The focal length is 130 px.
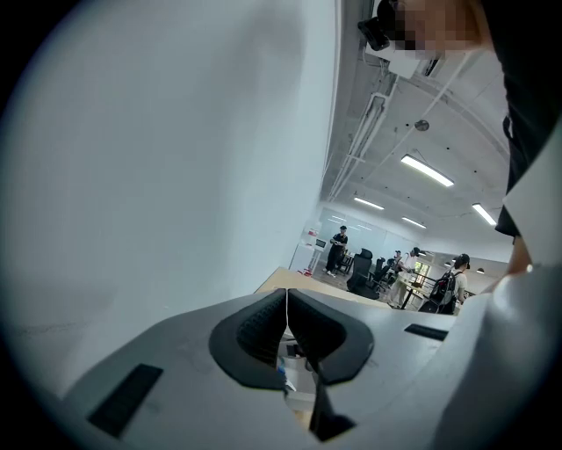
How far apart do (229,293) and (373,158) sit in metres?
4.151

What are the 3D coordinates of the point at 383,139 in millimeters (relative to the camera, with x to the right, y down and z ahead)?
(2150, -1843, 2161)

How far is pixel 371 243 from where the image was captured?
4276 mm

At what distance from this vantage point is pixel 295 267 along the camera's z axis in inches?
84.01

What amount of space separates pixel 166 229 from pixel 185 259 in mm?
62

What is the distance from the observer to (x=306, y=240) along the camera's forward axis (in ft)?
7.080

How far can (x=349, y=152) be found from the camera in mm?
2096

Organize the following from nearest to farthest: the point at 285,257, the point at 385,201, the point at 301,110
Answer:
the point at 301,110 < the point at 285,257 < the point at 385,201

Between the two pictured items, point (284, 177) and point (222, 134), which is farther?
point (284, 177)

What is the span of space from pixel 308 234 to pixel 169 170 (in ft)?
6.948

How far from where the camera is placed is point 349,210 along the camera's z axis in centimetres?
448.5

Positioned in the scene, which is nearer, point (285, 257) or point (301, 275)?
point (301, 275)

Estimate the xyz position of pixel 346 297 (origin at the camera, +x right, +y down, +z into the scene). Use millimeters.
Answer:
(446, 514, 820)

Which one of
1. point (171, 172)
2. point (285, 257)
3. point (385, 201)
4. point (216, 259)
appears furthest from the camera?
point (385, 201)

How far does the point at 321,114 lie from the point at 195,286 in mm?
1011

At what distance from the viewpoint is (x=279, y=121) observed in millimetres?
279

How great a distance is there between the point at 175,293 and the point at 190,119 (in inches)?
9.28

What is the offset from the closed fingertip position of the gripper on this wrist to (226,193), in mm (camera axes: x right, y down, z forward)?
(-105, -106, 103)

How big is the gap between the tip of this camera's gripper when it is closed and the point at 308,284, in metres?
0.878

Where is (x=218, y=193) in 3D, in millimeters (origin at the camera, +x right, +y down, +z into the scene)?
(-103, -49, 195)

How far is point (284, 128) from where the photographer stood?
1.037 ft

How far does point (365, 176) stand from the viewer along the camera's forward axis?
3.915m

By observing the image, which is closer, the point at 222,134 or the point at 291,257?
the point at 222,134

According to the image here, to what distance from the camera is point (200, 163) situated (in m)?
0.143

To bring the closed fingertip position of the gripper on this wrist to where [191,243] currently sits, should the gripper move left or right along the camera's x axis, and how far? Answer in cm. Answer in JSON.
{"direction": "left", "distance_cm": 14.3}

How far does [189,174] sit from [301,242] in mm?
2112

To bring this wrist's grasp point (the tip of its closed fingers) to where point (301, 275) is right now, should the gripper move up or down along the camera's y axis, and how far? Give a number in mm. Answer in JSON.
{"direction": "down", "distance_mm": 353}
